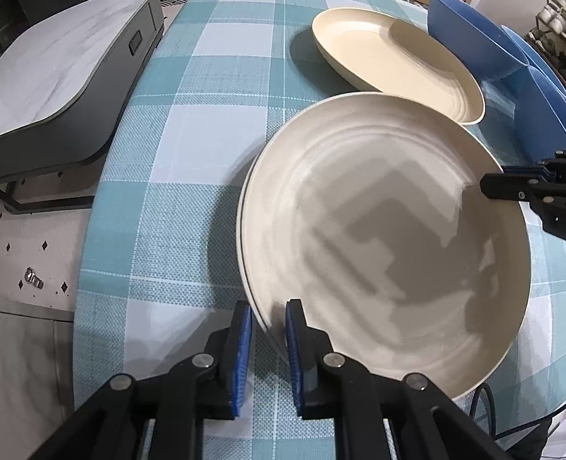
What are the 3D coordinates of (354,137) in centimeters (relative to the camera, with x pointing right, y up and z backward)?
(4.8, 6.2, -17.1)

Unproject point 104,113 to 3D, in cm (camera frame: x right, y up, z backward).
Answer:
(-32.5, 21.9, -38.6)

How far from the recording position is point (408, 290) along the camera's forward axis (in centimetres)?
14.9

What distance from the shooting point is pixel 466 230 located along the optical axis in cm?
16.4

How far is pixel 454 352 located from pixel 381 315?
2.32 inches

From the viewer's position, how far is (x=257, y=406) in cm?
12.5

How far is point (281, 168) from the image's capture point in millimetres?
150

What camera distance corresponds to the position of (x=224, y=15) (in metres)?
0.246

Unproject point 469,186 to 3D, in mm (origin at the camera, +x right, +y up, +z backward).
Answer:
(143, 34, -170)

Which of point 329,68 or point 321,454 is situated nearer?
point 321,454

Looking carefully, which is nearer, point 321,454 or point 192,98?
point 321,454

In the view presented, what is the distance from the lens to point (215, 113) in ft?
0.610

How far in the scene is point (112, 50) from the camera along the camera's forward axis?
0.361 metres

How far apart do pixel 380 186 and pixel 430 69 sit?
0.706ft

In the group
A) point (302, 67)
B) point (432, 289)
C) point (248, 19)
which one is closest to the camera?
point (432, 289)

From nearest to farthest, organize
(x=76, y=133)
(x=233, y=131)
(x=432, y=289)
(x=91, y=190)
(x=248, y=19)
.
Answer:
(x=432, y=289) < (x=233, y=131) < (x=248, y=19) < (x=76, y=133) < (x=91, y=190)

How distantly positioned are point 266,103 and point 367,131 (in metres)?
0.080

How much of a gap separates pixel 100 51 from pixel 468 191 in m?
0.582

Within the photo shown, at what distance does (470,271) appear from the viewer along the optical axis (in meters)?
0.155

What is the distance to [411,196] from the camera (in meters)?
0.168

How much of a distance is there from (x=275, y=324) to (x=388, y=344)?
7.1 cm

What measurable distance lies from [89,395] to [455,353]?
0.746 ft

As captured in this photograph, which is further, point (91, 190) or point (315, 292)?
point (91, 190)
